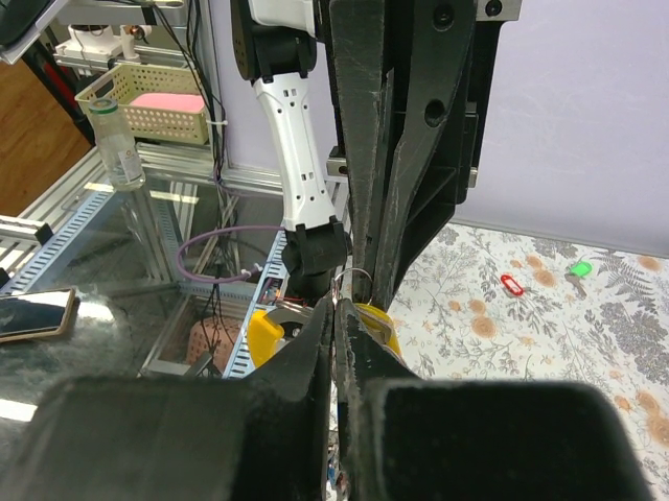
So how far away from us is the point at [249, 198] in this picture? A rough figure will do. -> 84 centimetres.
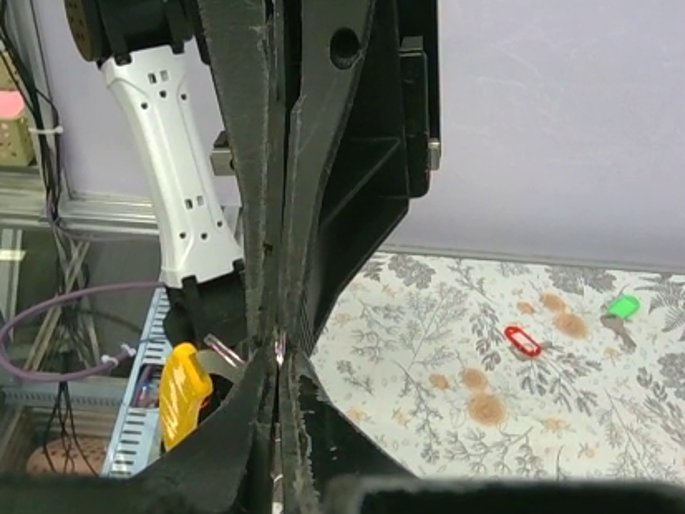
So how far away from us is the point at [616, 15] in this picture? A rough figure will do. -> 74 centimetres.
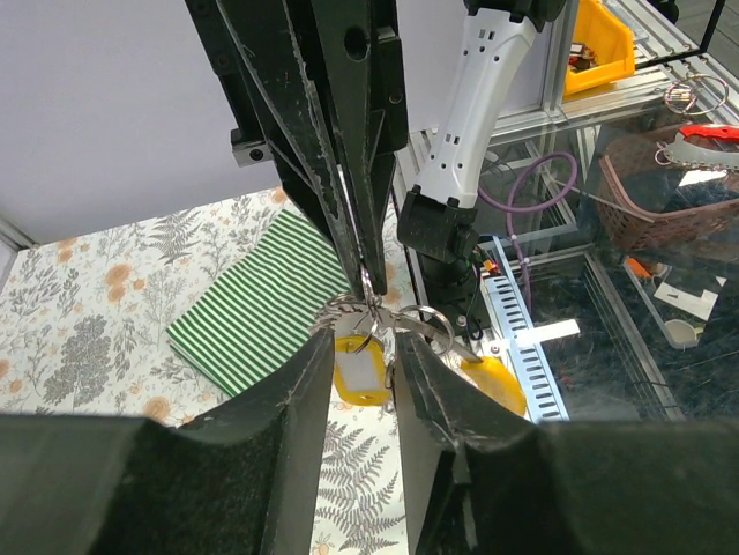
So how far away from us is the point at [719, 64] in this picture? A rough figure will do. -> 77 centimetres.
